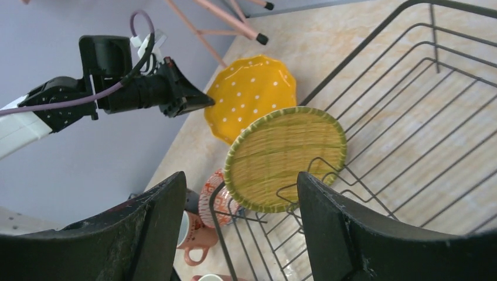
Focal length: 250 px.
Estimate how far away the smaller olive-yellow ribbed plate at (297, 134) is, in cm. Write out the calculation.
True span ≈ 17.1 cm
Edges: (231, 195), (333, 118)
Apparent span = √((333 - 231)² + (195 - 118)²) = 128 px
Distance from the camera = focal length · true span / apparent span = 250 · 17.1 / 128 = 33.4 cm
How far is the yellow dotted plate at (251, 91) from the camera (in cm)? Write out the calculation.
True span ≈ 19.0 cm
Edges: (205, 118), (287, 70)
Apparent span = √((287 - 205)² + (118 - 70)²) = 95 px
Distance from the camera = focal length · true span / apparent span = 250 · 19.0 / 95 = 50.0 cm
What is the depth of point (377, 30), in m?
0.332
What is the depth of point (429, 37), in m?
0.401
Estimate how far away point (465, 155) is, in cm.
30.4
